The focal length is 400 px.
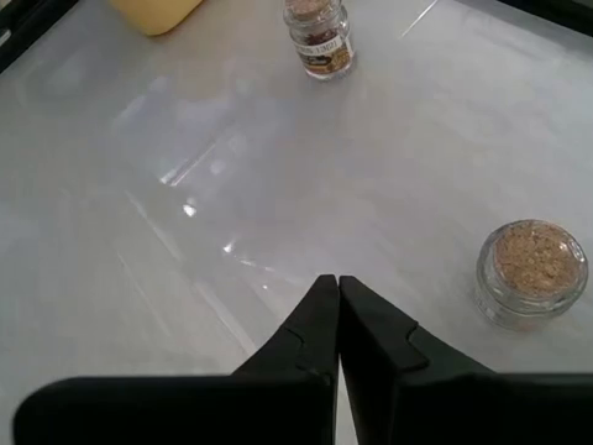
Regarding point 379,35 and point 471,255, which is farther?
point 379,35

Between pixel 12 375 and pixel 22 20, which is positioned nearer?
pixel 12 375

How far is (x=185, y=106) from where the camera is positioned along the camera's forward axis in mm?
344

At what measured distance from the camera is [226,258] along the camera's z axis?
0.890 ft

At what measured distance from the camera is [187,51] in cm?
37.3

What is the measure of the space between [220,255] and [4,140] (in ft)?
1.034

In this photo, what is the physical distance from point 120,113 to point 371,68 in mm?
232

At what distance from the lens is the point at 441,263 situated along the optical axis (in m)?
0.223

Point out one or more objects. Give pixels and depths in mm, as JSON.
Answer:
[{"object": "upright labelled jar", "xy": [320, 36], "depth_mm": 267}, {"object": "open-topped jar", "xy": [533, 271], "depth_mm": 151}]

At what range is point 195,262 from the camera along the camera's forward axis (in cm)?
27.8

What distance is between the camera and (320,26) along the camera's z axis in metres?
0.261

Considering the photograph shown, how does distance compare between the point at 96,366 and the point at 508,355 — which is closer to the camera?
the point at 508,355

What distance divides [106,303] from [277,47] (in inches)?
9.55

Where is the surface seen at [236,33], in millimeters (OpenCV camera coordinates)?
(-54, -169, 359)

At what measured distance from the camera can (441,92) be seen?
26.5 centimetres

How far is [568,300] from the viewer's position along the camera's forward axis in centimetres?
14.9

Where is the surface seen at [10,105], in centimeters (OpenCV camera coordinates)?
(-31.8, -13.0, 44.4)

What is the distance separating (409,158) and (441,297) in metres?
0.090
